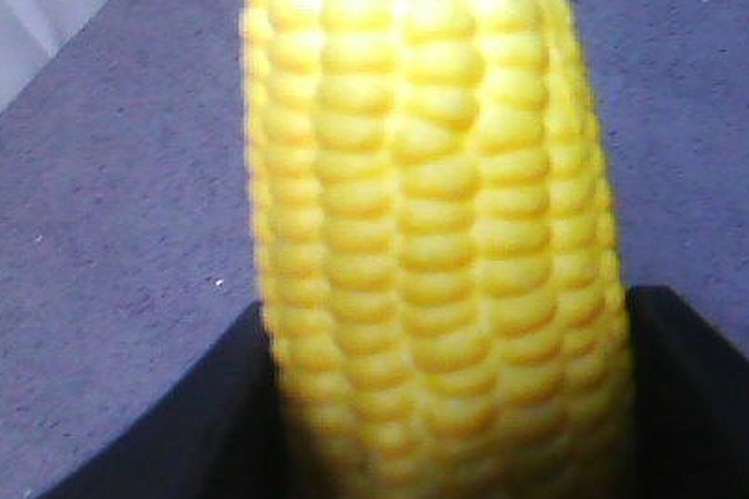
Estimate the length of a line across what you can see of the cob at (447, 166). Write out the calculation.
True size: about 3.8 cm
Endpoints: (250, 191), (600, 148)
Size in the image = sqrt((600 - 250)^2 + (191 - 148)^2) = 353 px
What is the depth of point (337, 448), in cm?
9.9
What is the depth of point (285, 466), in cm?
10.5
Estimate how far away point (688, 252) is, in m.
0.491
